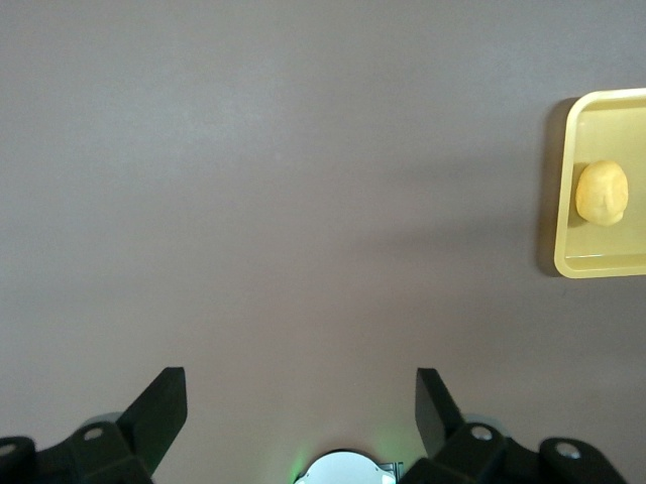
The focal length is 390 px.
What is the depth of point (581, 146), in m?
0.55
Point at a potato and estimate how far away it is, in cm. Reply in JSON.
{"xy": [603, 193], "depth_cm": 52.3}
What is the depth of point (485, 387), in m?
0.65
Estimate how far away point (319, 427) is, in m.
0.69
